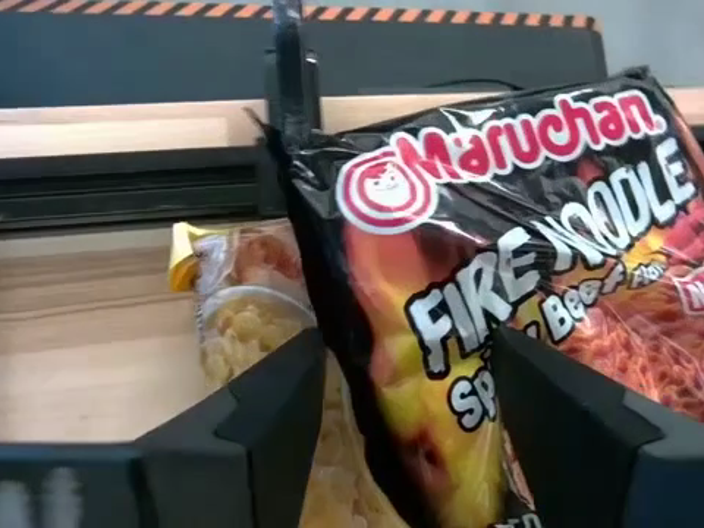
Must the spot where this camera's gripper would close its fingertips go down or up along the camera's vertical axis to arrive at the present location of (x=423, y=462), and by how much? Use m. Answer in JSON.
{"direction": "down", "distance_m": 0.022}

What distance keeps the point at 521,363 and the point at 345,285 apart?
0.039 meters

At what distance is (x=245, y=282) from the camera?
0.427ft

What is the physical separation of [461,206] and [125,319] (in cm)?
10.9

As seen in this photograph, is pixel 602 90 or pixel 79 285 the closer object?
pixel 602 90

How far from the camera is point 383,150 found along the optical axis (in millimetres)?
111

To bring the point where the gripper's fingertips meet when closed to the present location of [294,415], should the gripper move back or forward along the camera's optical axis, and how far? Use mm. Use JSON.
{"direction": "back", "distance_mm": 33}

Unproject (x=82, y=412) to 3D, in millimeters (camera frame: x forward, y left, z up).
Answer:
(144, 80, -45)

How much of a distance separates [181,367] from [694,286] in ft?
0.479

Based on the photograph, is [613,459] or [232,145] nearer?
[613,459]

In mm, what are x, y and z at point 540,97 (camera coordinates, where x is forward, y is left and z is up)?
(122, -49, 43)

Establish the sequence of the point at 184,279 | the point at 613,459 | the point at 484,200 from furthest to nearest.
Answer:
1. the point at 184,279
2. the point at 484,200
3. the point at 613,459

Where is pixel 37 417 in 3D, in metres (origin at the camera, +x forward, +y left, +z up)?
(0.143, 0.093, -0.045)

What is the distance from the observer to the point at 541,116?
12.0cm

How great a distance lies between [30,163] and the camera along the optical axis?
0.479ft

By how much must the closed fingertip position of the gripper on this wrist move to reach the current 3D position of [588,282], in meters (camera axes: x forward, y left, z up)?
(0.002, -0.041, 0.016)

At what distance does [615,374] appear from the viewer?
4.25 inches

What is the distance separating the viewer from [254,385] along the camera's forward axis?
0.075 m

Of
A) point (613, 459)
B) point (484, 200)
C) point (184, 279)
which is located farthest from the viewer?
point (184, 279)

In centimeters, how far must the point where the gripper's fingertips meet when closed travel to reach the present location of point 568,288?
3.9

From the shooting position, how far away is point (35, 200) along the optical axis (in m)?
0.147

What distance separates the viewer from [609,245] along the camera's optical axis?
0.371 ft

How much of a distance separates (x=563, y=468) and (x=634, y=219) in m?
0.072

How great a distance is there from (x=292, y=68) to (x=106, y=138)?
6.4 centimetres

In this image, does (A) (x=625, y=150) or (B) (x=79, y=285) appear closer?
(A) (x=625, y=150)

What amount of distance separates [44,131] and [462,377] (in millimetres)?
144

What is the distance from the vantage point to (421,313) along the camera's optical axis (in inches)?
4.02
